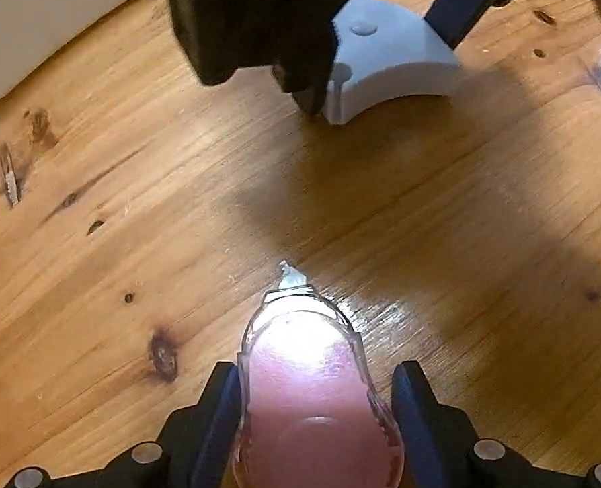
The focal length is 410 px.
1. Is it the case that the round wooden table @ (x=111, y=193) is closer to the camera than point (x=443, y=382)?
no
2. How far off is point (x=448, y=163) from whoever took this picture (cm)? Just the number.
15.2
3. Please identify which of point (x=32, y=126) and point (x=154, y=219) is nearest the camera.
point (x=154, y=219)
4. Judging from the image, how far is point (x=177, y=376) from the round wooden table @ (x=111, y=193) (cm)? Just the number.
8.2
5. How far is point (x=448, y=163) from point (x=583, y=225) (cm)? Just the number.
6.3
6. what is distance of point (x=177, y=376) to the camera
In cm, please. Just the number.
13.4
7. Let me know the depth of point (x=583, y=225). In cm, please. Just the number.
13.9
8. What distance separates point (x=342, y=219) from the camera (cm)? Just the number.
14.8
